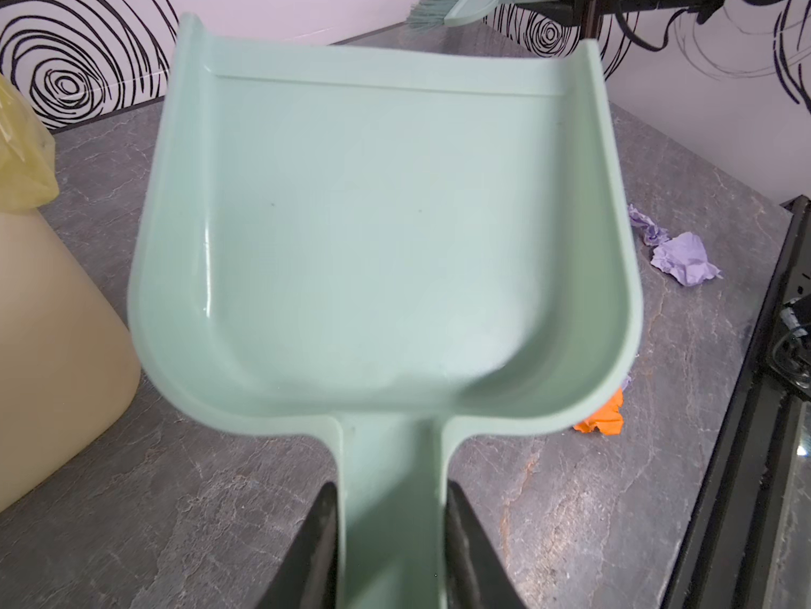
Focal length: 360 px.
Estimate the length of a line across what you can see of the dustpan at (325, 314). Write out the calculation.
Physical size ≈ 13.4 cm
Edge pixels: (129, 302), (639, 334)
Size in the image = sqrt((639 - 129)^2 + (334 - 302)^2) = 511 px
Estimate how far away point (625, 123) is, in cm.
62.7
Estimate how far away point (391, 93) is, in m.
0.132
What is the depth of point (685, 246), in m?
0.478
